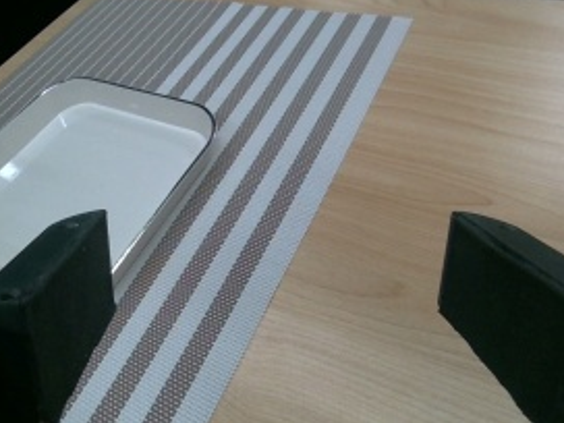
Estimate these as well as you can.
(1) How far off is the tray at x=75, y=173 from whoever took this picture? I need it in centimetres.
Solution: 27.8cm
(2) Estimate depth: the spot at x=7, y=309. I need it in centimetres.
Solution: 5.9cm
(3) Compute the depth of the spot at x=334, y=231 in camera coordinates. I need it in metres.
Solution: 0.229m
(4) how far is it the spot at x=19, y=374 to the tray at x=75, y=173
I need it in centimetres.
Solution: 24.1cm
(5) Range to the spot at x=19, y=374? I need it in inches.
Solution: 2.4in
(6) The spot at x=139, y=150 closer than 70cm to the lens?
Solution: yes
